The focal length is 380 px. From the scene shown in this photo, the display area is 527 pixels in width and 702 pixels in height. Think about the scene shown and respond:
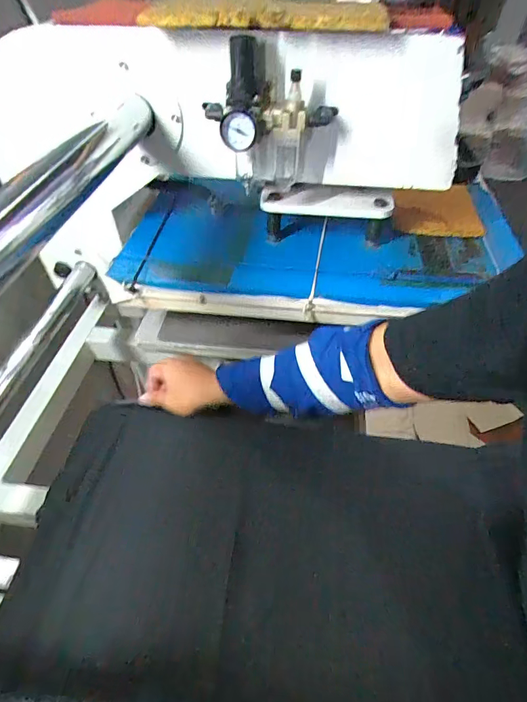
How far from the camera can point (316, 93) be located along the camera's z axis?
434 mm

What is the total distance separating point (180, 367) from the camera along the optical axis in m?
0.54

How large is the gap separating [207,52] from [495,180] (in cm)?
40.9

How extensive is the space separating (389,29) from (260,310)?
34.1 cm

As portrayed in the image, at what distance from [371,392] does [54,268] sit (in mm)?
608

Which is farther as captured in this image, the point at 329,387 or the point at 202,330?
the point at 202,330

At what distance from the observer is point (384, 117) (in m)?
0.58

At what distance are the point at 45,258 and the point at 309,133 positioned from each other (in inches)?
19.91

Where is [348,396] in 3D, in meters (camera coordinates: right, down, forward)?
(0.091, 0.049, 0.411)

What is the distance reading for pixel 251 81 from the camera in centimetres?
40.4

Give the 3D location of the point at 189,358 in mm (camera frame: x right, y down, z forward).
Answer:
(-127, 13, 666)

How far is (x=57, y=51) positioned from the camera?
44.9 cm

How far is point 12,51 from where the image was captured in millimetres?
457

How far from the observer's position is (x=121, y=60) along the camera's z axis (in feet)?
1.44

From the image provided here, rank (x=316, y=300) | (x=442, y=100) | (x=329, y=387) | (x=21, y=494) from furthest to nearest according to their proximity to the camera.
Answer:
(x=442, y=100)
(x=21, y=494)
(x=316, y=300)
(x=329, y=387)

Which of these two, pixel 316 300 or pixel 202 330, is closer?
pixel 316 300

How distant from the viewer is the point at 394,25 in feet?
1.30

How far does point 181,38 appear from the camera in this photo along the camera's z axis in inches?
15.56

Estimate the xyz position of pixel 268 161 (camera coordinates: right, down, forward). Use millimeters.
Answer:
(7, -239, 485)

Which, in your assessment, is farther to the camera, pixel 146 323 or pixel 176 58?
pixel 146 323

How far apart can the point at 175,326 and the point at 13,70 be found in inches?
14.97

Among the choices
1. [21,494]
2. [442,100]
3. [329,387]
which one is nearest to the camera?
[329,387]

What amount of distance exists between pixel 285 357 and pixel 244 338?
178 millimetres
